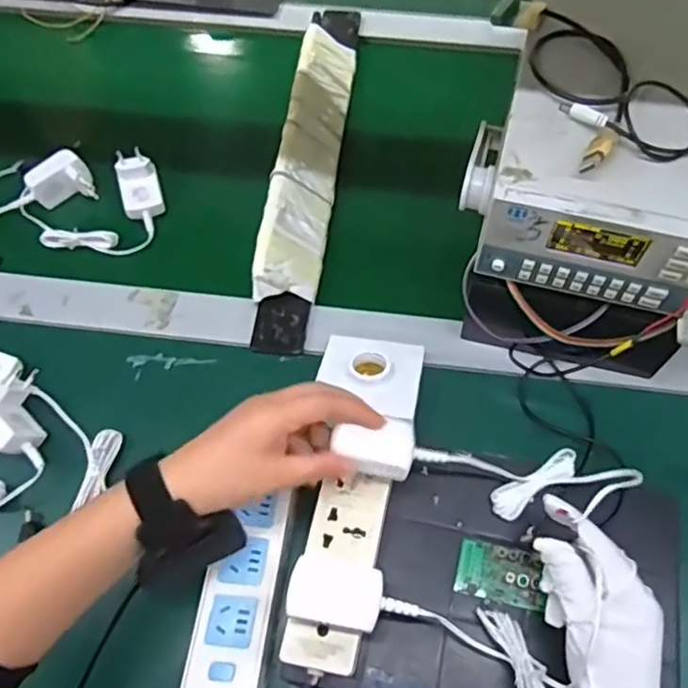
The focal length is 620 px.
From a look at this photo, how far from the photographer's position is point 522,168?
0.408 m

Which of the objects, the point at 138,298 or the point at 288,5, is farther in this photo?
the point at 288,5

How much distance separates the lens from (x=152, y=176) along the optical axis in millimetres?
679

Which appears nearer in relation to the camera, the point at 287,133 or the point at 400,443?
the point at 400,443

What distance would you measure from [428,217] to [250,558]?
415mm

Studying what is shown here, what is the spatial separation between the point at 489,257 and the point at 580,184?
0.275 feet

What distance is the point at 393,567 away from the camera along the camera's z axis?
0.478m

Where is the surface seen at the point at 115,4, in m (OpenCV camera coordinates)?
(-0.292, -0.440, 0.826)

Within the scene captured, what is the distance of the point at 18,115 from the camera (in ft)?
3.073

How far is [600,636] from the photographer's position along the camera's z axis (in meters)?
0.368

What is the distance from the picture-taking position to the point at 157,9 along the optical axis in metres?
0.830

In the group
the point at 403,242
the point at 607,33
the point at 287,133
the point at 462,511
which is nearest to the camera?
the point at 462,511

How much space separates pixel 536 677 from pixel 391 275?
0.450 metres

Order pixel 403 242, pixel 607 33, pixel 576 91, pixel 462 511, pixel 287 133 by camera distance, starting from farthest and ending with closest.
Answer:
pixel 403 242, pixel 287 133, pixel 607 33, pixel 462 511, pixel 576 91

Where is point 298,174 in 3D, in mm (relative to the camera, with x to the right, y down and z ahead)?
(-45, -177, 650)

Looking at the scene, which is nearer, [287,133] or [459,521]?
[459,521]

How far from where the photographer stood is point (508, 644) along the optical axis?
0.428 m

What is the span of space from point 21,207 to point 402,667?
0.584m

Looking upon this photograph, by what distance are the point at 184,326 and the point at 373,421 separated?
25.1 cm

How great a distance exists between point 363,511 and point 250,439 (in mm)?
116

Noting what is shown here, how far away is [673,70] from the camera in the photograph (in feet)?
1.775

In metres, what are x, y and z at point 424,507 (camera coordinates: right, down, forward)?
(0.066, 0.131, 0.496)

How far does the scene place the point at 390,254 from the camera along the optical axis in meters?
0.721
